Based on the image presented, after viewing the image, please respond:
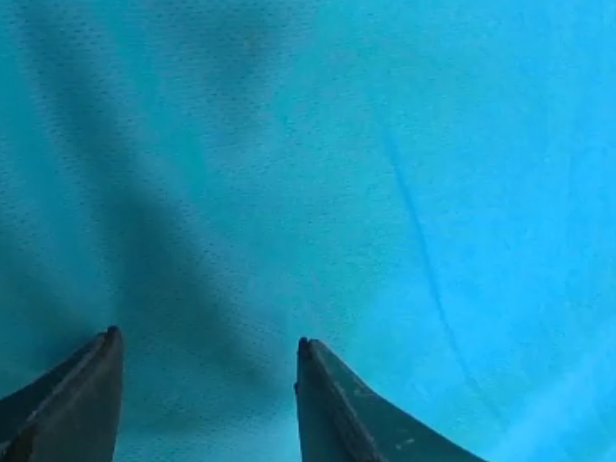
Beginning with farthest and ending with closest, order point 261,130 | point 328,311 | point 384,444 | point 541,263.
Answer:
1. point 541,263
2. point 328,311
3. point 261,130
4. point 384,444

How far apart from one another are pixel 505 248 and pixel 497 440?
0.081 metres

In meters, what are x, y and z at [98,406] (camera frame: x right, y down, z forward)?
(-0.038, 0.032, 0.117)

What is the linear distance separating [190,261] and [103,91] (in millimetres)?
44

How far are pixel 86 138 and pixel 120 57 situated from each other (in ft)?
0.057

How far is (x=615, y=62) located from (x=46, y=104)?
0.170 metres

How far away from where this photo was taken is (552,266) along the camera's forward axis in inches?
9.12

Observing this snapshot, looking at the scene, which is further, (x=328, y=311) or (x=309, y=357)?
(x=328, y=311)

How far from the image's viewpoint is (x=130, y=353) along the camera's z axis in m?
0.152

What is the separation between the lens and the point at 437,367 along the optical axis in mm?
218

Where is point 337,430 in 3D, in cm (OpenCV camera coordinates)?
(0.4, 2.8, 9.3)

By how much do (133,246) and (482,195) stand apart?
0.348 feet

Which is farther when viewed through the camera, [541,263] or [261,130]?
[541,263]

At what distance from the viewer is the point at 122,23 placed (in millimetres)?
128

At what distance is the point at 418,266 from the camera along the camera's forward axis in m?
0.197

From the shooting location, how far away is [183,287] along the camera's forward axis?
6.09 inches

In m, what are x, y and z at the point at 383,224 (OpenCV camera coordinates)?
(0.020, -0.002, 0.183)

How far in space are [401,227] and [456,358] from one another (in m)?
0.059

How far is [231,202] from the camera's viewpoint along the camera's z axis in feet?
0.508

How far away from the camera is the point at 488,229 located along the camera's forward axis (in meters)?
0.208

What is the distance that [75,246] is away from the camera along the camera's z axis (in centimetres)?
13.7

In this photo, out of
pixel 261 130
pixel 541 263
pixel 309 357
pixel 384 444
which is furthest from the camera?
pixel 541 263
